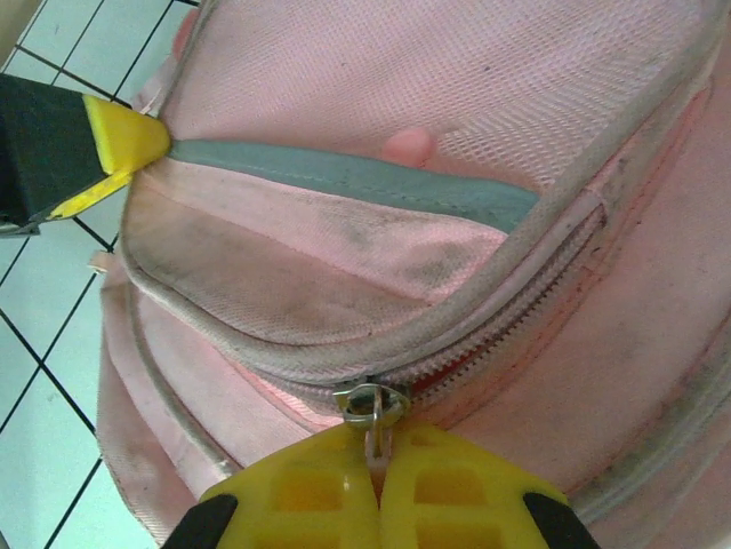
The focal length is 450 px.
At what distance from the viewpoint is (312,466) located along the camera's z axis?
7.2cm

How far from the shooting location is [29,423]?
0.323 m

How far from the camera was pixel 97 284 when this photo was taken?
1.082ft

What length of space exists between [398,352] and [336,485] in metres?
0.024

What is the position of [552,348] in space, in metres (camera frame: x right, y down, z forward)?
(0.039, 0.015, 0.095)

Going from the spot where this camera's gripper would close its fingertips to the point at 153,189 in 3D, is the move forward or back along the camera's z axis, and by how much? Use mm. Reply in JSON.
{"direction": "forward", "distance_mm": 120}

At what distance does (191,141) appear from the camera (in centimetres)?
20.4

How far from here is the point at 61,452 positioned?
30.3cm

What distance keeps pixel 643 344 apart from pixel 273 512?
0.266 ft

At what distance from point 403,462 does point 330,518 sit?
0.017m

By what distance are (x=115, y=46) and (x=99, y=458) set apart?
1.135 feet

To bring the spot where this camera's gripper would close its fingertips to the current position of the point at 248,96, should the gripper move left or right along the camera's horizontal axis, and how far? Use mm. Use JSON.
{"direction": "left", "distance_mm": 51}

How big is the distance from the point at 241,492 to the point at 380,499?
0.79 inches

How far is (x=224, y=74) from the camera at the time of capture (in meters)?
0.202

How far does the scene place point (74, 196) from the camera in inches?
7.65

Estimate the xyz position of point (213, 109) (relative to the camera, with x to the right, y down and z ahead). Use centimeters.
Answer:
(-6.8, -7.6, 20.2)

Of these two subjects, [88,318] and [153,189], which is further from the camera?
[88,318]

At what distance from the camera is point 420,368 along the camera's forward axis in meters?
0.082

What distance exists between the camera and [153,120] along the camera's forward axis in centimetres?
21.6

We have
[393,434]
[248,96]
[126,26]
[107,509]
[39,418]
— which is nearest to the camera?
[393,434]

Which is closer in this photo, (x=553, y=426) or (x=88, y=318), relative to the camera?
(x=553, y=426)

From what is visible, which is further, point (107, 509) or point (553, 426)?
point (107, 509)

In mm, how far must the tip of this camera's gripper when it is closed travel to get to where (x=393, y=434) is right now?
12

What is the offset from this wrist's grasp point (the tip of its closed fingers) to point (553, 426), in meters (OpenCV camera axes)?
(0.037, -0.004, 0.000)

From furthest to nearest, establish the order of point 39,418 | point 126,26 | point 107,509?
1. point 126,26
2. point 39,418
3. point 107,509

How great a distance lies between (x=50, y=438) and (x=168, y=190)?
22.6cm

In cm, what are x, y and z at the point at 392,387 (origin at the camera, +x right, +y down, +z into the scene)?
(0.5, 2.0, 8.3)
